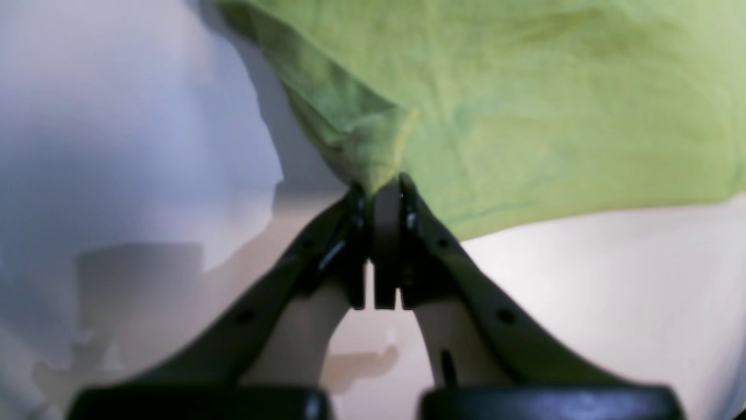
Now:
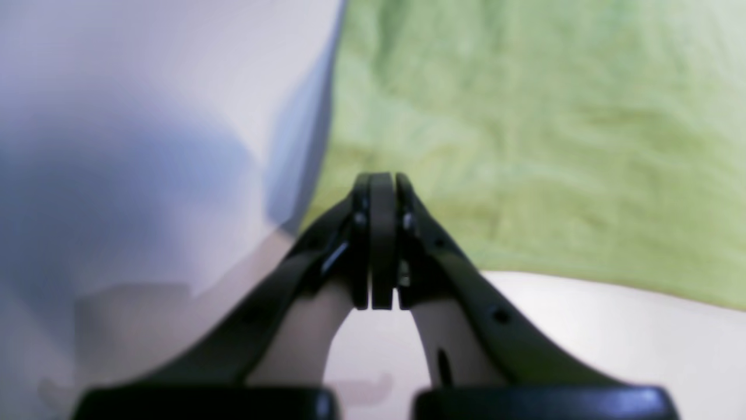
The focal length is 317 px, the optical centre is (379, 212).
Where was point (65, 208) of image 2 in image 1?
out of view
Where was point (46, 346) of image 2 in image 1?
out of view
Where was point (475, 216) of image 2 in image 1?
hidden
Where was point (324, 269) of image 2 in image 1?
on the gripper
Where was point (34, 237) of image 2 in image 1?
out of view
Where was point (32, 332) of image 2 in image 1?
out of view
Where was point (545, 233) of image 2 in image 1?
hidden
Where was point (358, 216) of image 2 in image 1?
on the gripper
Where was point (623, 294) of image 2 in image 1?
hidden
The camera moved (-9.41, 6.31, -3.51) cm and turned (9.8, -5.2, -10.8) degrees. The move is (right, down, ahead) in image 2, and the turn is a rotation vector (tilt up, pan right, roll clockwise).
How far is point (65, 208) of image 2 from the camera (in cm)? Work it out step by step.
Match in image 1: out of view, so can't triangulate
Estimated depth ≈ 15.4 cm
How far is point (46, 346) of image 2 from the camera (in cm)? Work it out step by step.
Match in image 1: out of view, so can't triangulate
Estimated depth ≈ 14.8 cm
